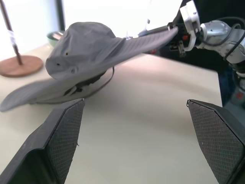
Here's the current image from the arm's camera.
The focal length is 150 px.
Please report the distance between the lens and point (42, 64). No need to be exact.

~0.58 m

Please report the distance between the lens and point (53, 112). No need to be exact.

~0.08 m

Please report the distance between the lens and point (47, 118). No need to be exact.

~0.07 m

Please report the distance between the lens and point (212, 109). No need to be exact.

~0.07 m

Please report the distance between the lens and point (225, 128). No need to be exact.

~0.07 m

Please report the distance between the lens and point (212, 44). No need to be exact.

~0.37 m

